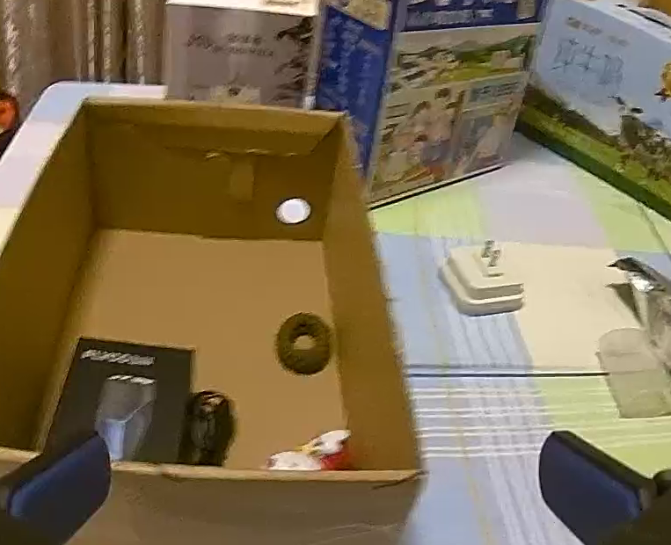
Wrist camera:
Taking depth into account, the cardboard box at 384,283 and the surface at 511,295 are 231 millimeters apart.
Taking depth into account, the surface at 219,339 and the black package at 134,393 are 118 millimeters apart.
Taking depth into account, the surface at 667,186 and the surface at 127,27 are 1367 millimeters apart.
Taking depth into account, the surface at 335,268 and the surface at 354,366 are 113 millimeters apart.
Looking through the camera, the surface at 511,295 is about 550 millimeters away.
